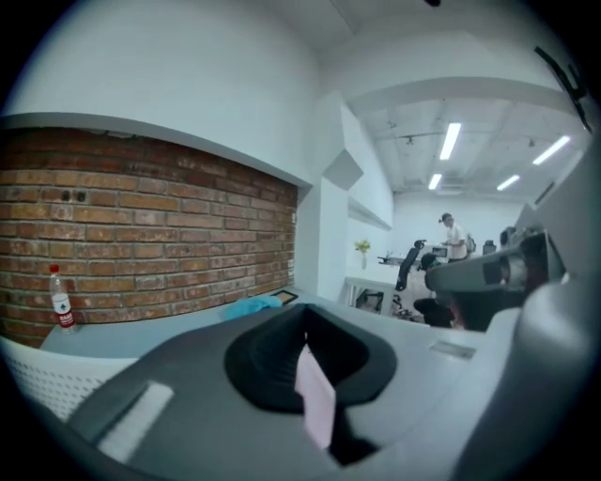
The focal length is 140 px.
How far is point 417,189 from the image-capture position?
4.037m

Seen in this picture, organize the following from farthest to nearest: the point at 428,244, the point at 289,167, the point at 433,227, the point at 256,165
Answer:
the point at 433,227
the point at 428,244
the point at 289,167
the point at 256,165

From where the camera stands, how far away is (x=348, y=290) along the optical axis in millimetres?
1247

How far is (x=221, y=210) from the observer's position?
1.889 feet

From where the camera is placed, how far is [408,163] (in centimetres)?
296.5

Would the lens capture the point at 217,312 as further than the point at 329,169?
No

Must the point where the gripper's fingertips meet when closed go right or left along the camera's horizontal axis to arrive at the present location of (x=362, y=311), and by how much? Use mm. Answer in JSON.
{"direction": "right", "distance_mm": 275}

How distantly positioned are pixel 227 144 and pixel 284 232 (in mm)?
571

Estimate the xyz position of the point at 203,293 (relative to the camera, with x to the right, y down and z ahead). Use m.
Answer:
(-0.426, 0.254, 0.514)

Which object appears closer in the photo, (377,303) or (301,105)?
(301,105)

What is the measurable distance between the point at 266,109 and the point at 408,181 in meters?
5.167

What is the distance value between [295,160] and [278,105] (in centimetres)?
32.8

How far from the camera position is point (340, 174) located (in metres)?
0.913

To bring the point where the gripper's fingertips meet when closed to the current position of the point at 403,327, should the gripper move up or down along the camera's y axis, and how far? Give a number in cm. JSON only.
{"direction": "down", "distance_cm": 31.5}

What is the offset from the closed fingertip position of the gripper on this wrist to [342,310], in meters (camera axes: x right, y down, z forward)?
(0.182, 0.303, 0.496)

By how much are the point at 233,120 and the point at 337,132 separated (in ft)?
1.992

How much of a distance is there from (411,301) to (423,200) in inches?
146.02

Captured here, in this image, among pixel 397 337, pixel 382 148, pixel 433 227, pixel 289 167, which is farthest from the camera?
pixel 433 227

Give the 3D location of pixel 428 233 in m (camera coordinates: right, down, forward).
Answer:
(4.213, -0.047, 3.785)

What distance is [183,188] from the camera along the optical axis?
445 millimetres

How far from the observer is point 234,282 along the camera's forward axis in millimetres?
630

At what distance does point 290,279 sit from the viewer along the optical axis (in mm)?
937

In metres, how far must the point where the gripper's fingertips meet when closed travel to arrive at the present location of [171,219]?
0.597

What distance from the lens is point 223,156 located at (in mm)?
507

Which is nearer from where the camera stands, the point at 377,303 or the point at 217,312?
the point at 217,312

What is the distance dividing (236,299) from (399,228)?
213.94 inches

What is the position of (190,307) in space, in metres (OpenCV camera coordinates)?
(-0.468, 0.306, 0.463)
